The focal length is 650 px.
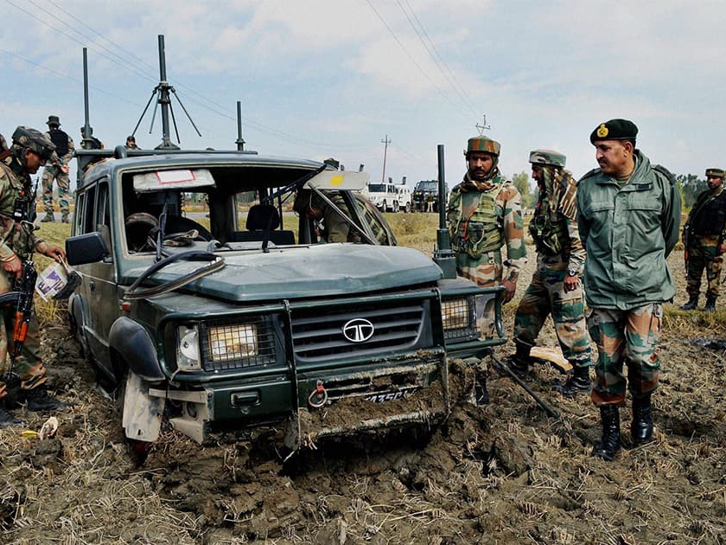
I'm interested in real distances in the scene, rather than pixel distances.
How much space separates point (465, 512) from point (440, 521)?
16 cm

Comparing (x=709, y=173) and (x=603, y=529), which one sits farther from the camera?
(x=709, y=173)

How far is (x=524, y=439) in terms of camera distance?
4.29 m

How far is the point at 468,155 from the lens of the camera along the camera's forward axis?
5593mm

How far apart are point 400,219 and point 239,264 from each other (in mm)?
22717

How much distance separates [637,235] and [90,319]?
13.2ft

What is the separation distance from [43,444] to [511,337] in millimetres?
4907

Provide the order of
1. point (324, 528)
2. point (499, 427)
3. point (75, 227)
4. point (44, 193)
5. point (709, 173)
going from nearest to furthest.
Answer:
point (324, 528), point (499, 427), point (75, 227), point (709, 173), point (44, 193)

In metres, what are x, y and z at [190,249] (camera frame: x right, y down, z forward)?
(-1.08, -0.14, 4.07)

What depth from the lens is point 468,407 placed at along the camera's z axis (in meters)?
3.99

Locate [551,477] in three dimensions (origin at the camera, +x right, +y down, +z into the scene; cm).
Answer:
(105, 114, 365)

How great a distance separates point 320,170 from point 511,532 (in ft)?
9.53

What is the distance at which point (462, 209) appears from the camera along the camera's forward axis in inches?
227

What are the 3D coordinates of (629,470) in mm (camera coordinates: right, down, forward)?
(1573, 1165, 3880)

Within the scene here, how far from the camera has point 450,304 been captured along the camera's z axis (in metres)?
3.67

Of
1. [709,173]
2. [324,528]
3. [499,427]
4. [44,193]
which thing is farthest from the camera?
[44,193]

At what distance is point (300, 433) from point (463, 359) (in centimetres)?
105

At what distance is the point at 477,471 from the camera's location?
12.2ft

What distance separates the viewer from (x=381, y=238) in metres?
5.58

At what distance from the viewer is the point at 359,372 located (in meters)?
3.27

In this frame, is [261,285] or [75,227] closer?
[261,285]

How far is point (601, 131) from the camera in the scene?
13.4 feet
